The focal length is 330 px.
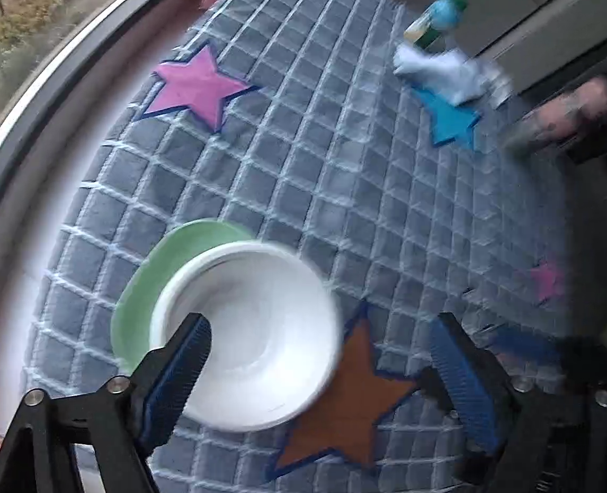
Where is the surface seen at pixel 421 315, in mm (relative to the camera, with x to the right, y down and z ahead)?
(117, 70, 307)

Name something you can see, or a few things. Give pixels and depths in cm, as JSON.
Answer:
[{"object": "pale green plate", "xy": [152, 271], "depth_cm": 22.5}]

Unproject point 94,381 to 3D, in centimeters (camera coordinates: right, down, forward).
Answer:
(-15.7, 10.2, 19.3)

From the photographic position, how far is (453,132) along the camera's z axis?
375mm

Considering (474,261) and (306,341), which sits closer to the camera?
(306,341)

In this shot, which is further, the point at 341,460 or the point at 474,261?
the point at 474,261

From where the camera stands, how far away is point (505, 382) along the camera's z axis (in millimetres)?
75

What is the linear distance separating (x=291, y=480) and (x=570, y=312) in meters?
0.505

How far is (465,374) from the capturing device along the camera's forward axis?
0.269ft

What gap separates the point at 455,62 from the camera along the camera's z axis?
374mm

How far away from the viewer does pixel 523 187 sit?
0.417m

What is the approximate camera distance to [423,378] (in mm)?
294

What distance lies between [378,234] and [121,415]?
0.890ft

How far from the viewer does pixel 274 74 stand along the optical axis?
11.51 inches

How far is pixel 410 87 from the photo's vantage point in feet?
1.189

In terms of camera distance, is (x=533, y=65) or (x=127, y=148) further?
(x=533, y=65)

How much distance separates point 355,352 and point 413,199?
0.169 metres

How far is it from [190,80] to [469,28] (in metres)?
1.458
